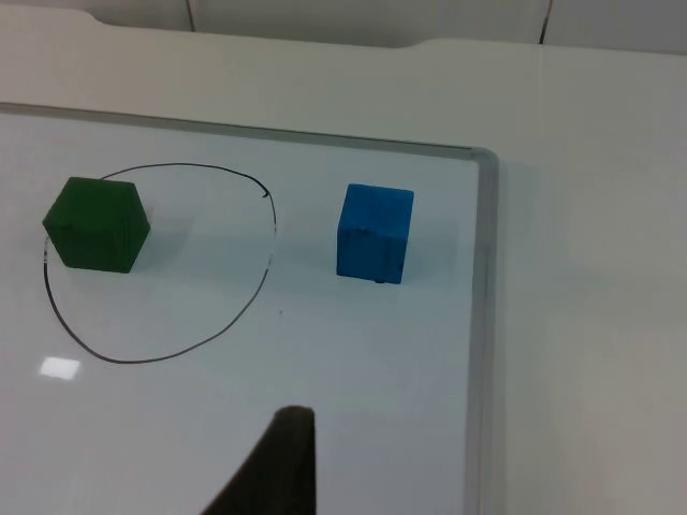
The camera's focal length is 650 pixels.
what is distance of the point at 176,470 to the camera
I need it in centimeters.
39.6 cm.
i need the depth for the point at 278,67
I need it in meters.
0.698 m.
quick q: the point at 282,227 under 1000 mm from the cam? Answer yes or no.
Yes.
